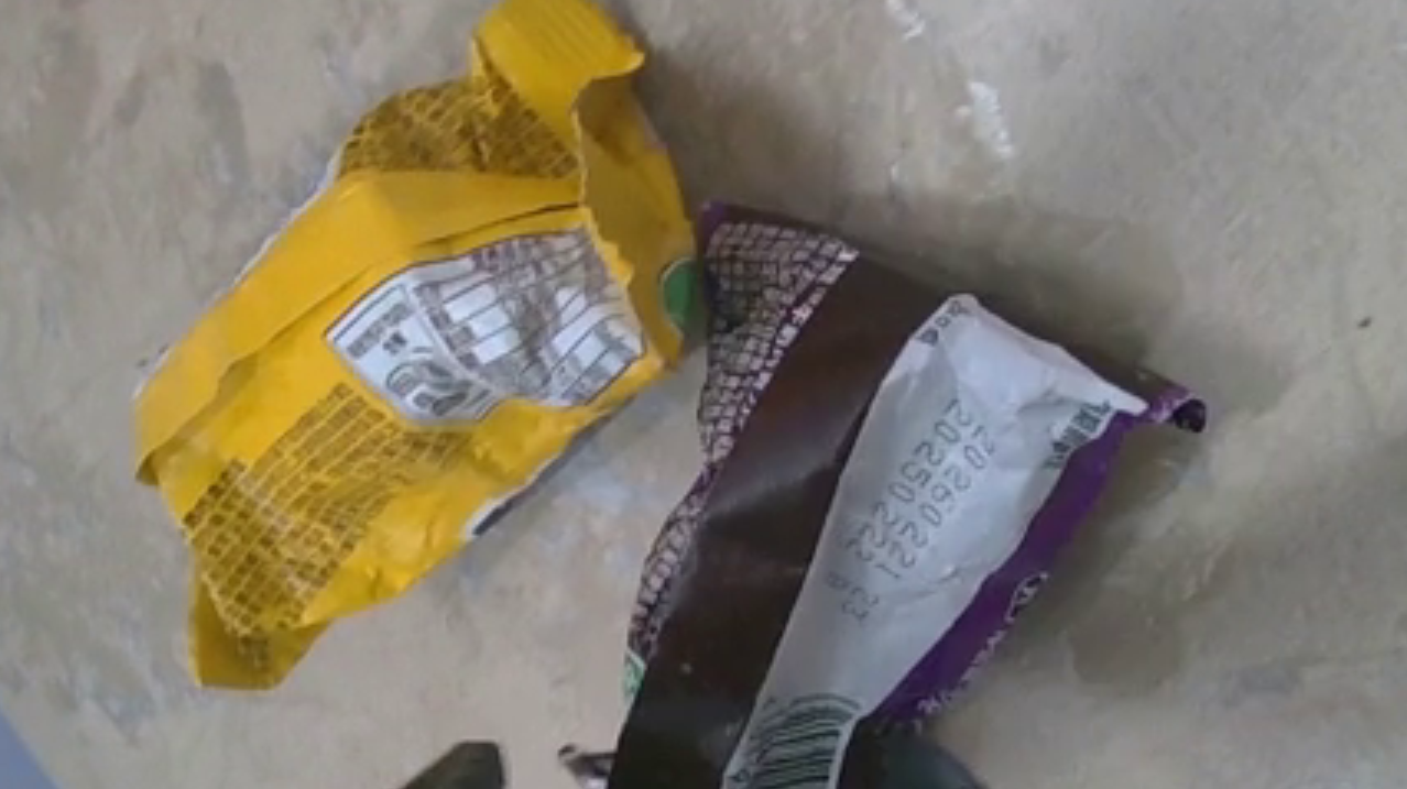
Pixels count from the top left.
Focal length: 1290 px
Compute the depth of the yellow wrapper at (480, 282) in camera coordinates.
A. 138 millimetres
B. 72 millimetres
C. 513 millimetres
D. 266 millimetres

A.

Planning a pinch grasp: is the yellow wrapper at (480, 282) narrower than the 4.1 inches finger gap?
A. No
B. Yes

B.

